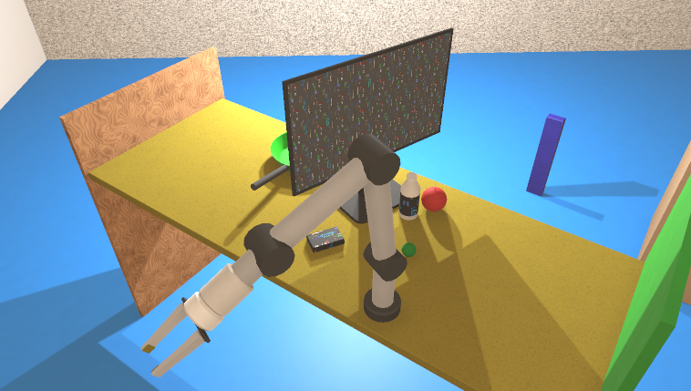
The box at 324,239 and the bottle at 409,197 are 0.3 metres apart.
The camera sees pixel 114,314 at a depth of 2.2 metres.
As the crow flies, pixel 386,305 to the monitor at 362,105 is 0.5 metres.
